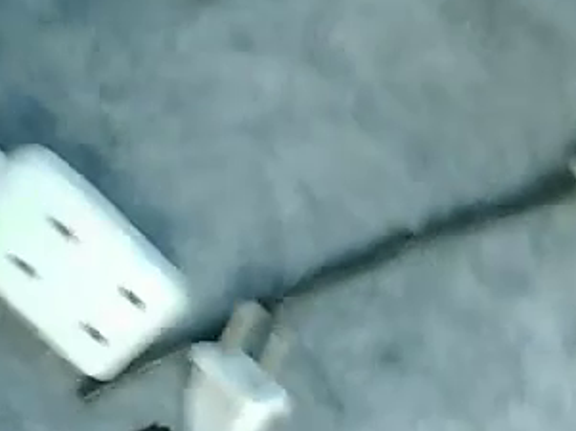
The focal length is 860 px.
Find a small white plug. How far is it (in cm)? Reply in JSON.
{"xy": [236, 401], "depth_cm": 21.0}
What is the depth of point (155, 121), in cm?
20.5
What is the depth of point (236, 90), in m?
0.204
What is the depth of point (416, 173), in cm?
20.9
